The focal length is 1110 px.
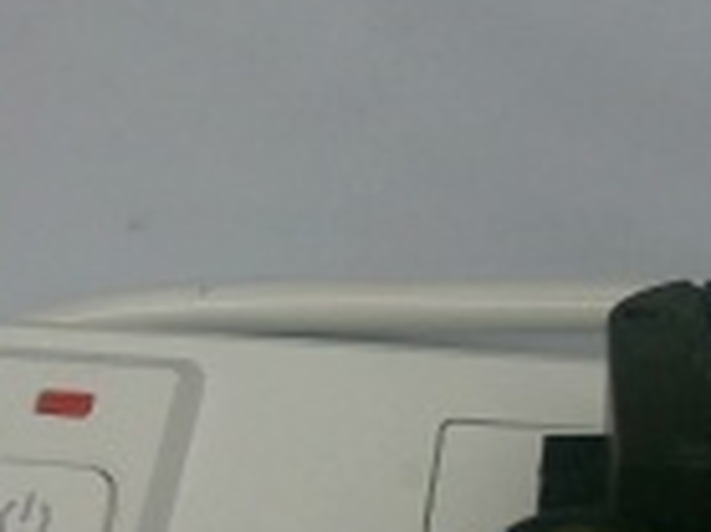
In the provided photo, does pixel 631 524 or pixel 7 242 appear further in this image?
pixel 7 242

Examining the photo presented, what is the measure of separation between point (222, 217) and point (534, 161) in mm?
48

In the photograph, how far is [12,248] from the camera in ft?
0.602

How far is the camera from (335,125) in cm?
18.1

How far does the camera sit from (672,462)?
0.246 ft

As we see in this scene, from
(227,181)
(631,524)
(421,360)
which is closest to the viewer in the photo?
(631,524)

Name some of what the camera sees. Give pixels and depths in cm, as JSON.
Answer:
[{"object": "power button", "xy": [28, 524], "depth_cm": 13.0}]

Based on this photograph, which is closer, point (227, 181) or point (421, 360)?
point (421, 360)

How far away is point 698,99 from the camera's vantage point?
0.551 feet

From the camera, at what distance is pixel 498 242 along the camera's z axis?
164 mm

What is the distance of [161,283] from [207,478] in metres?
0.050

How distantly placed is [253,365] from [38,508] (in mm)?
27

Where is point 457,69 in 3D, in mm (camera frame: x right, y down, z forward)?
(17, -32, 181)

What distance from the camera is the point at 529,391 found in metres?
0.124

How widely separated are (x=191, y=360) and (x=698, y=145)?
8.1 centimetres

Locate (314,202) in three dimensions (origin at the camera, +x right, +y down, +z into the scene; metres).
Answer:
(-0.005, -0.010, 0.175)

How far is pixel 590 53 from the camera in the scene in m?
0.177

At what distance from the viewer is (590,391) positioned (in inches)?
4.80
